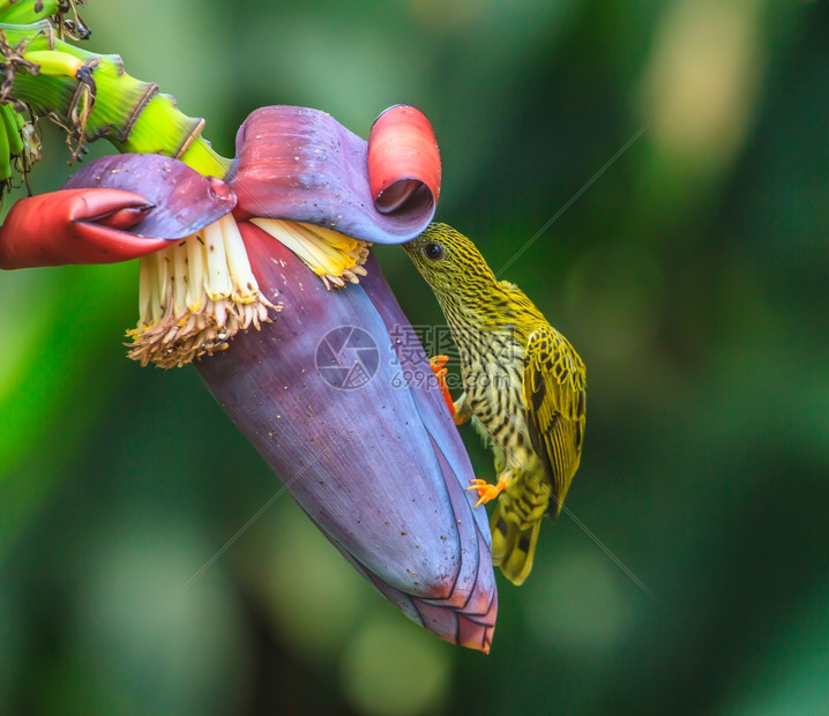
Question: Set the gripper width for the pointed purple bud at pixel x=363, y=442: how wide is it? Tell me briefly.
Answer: I'd say 7.0 cm.

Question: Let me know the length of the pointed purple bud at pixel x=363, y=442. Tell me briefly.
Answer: around 19.5 cm

